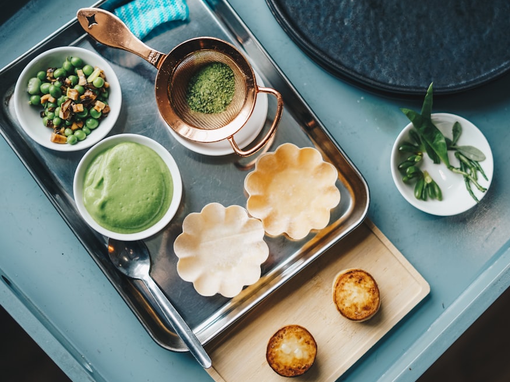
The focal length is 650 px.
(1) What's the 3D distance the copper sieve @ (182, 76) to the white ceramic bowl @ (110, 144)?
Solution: 3.3 inches.
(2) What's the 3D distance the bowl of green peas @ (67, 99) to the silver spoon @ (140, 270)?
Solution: 6.1 inches.
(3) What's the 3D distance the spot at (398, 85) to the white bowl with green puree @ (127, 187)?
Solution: 9.8 inches.
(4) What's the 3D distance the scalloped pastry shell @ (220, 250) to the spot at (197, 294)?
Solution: 1.7 inches.
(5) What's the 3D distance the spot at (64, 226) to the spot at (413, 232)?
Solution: 12.1 inches.
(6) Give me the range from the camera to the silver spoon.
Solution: 21.7 inches.
